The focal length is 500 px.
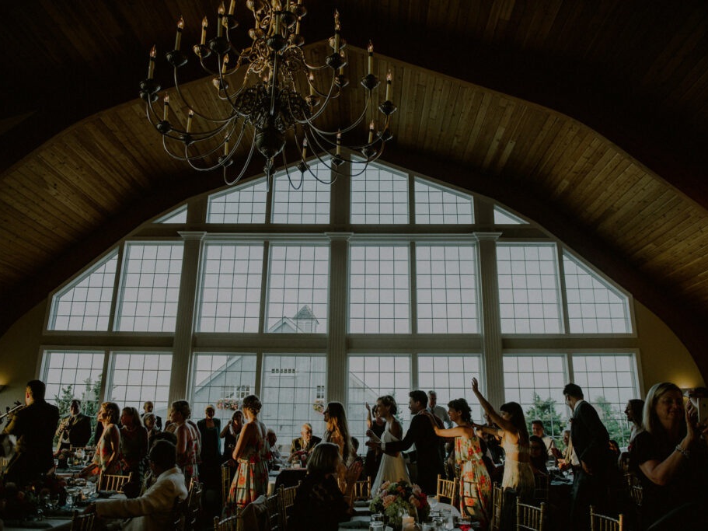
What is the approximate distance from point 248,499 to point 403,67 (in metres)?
6.44

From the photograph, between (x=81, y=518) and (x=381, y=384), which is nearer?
(x=81, y=518)

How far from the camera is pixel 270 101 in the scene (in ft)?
13.1

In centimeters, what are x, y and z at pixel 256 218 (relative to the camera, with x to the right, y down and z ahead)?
(-201, -96, 1050)

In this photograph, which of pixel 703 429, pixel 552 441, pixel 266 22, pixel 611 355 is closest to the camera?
pixel 703 429

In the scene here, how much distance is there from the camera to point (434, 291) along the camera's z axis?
997 centimetres

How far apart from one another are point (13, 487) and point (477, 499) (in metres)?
3.41

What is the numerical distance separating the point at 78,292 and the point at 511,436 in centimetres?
909

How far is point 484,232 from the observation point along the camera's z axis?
393 inches

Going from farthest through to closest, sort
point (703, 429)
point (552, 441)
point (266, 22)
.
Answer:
point (552, 441) > point (266, 22) > point (703, 429)

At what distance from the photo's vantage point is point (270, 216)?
10.5m

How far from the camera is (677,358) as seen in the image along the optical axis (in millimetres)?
9052

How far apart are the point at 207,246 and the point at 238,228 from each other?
77 centimetres

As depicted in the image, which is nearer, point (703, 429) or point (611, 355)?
point (703, 429)

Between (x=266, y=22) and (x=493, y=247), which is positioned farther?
(x=493, y=247)

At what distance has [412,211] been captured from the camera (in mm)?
10321

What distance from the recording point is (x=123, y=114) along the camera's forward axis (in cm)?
837

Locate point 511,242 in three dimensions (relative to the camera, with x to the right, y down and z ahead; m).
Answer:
(3.16, -0.45, 10.01)

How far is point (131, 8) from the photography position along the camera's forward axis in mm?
6692

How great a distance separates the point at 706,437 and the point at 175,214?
9.84m

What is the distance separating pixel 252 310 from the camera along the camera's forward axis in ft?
32.9

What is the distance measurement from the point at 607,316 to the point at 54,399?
10.6 metres

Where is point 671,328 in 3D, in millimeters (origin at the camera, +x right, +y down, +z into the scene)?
(5864, 1164, 9163)
